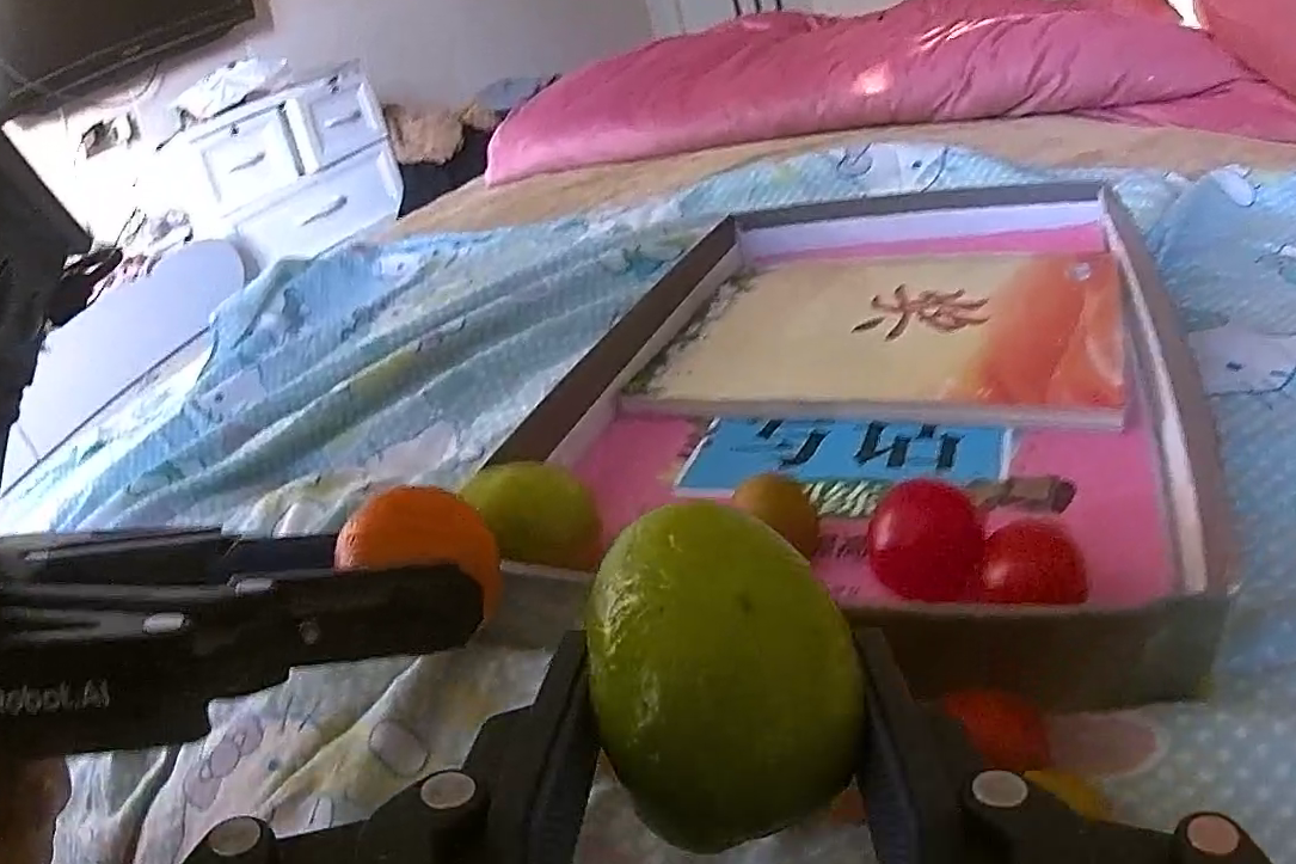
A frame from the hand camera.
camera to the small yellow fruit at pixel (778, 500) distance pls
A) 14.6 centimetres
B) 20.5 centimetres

B)

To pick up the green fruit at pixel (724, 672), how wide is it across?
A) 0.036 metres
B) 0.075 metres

A)

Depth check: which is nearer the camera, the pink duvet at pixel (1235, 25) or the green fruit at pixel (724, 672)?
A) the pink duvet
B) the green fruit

B)

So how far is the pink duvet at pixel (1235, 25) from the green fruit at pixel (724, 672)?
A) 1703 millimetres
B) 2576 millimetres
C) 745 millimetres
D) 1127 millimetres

C)

